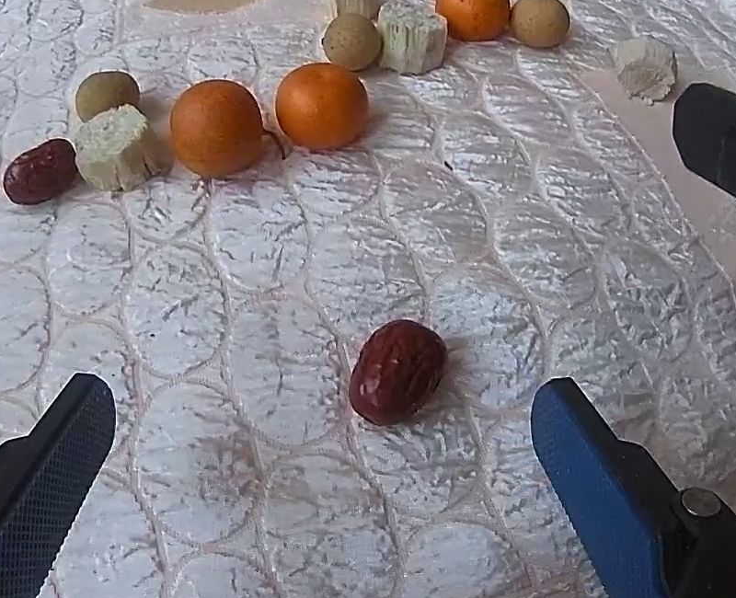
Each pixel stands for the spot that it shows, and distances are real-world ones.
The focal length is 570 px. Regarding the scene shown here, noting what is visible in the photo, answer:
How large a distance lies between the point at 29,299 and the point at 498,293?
144mm

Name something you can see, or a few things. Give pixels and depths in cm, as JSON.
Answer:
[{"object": "bed", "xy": [514, 236], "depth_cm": 17.8}, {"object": "lone date", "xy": [397, 384], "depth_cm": 13.5}]

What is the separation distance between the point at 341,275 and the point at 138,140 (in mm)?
80

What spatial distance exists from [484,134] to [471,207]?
3.8cm

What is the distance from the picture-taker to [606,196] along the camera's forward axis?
19.0cm

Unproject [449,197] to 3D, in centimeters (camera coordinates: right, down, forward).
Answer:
(2.7, -3.3, 18.5)

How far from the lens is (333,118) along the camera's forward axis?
7.06 inches

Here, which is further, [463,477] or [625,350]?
[625,350]

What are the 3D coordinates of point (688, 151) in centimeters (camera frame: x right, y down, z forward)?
(6.9, -2.9, 10.3)

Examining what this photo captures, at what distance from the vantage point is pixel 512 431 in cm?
14.5

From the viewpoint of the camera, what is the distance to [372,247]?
6.78 inches

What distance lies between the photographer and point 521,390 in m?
0.15

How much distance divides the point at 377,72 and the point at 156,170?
100 millimetres

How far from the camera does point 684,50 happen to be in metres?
0.25

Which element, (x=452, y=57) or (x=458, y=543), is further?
(x=452, y=57)

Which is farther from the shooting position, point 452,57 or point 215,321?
point 452,57

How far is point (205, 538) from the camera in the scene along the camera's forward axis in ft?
0.41

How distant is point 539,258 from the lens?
17.3cm
